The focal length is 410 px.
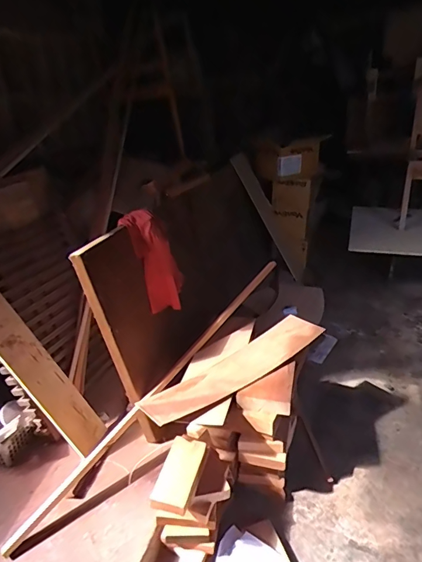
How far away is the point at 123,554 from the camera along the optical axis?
1198mm

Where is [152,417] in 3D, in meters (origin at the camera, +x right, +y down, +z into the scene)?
(-0.176, 0.412, 1.247)

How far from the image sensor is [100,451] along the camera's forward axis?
1.398m

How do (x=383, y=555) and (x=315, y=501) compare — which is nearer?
(x=383, y=555)

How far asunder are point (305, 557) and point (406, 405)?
78.9 centimetres

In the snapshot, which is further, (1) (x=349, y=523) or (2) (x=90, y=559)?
(1) (x=349, y=523)

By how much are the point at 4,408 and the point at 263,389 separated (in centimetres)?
96.7

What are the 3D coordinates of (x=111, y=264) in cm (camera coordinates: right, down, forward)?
(-33.8, -5.7, 140.9)

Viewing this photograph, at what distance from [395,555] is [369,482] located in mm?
237

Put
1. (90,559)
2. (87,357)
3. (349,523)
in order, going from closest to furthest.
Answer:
(90,559) → (349,523) → (87,357)

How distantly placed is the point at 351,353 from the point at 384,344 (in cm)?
21.0

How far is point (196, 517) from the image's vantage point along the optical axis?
3.884 ft

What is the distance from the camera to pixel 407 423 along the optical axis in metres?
1.650

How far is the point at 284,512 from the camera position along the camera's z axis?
53.41 inches

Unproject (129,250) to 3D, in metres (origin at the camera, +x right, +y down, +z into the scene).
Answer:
(-0.287, -0.106, 1.452)

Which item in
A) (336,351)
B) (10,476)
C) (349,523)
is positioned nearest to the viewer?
(349,523)

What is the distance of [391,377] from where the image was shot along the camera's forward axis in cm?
188.7

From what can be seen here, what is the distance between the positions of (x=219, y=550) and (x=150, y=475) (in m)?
0.318

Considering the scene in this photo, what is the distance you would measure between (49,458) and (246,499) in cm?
72.5

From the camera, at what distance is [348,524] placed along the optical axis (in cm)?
132.7

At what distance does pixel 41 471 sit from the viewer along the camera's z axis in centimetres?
146.2

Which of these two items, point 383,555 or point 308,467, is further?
point 308,467

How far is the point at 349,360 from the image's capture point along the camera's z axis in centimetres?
202.4
